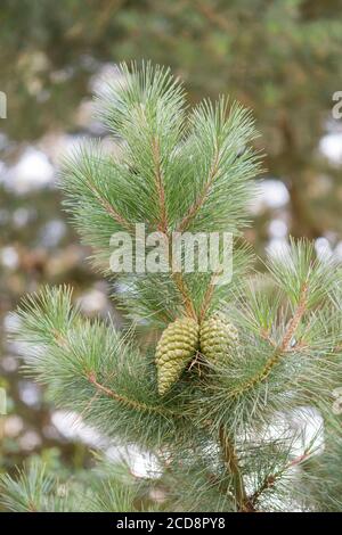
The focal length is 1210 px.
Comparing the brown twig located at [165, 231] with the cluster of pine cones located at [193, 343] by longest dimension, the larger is the brown twig.
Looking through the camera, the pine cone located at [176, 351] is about 4.9 feet away.
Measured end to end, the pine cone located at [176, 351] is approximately 0.3 feet.
